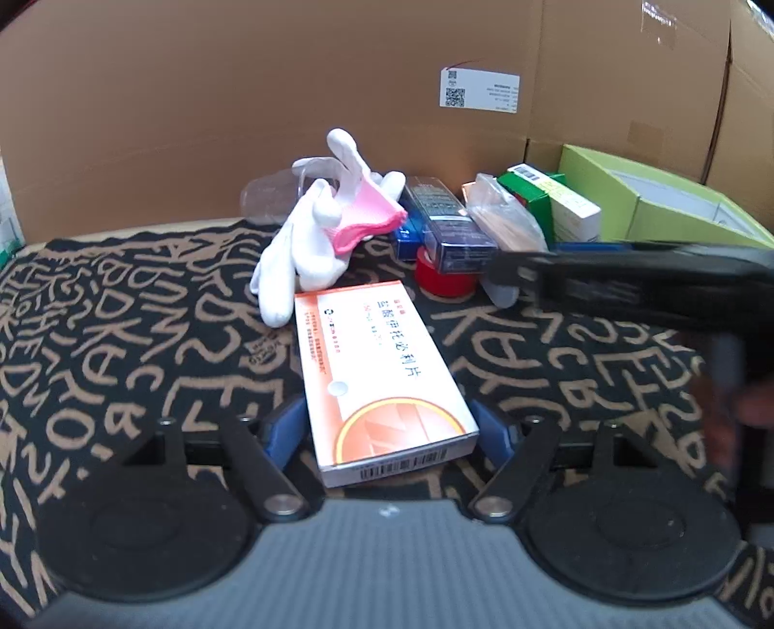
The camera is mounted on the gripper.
Based on this photo, what's the distance between the light-green shoebox seen at (643, 202) and the white glove seen at (302, 247)? Measure in mm. No need to be exact.
244
When you look at this picture and think about how far things are from the camera, which would you say is nearer, the white barcode box seen at (388, 409) or the light-green shoebox seen at (643, 202)?
white barcode box
how far is the green box seen at (536, 200) from the white barcode box seen at (388, 409) in real life
Measure in mm. No need to be exact.
218
narrower than 80 mm, the white barcode box seen at (388, 409)?
Yep
